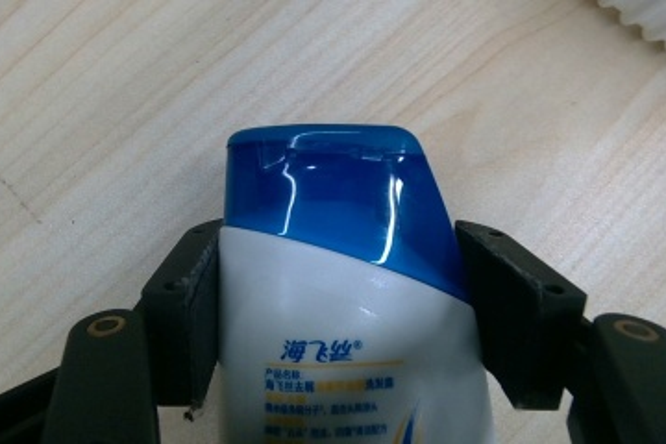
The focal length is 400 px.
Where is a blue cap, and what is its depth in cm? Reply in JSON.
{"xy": [332, 187], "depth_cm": 6.5}
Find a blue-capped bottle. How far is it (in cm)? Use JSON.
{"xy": [352, 367], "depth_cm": 6.2}
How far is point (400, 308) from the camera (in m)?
0.064
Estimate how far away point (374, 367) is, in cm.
6.2
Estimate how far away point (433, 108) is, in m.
0.113
